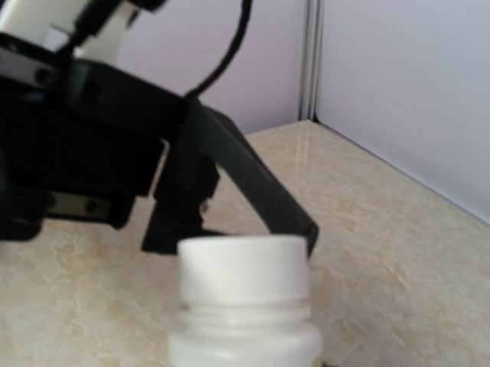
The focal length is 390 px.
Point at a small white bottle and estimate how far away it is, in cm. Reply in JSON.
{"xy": [243, 317], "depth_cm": 6.8}
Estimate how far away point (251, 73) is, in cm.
82.0
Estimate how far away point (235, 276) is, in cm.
7.0
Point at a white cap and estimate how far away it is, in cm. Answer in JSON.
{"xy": [228, 271], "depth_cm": 7.1}
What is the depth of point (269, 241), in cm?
7.4
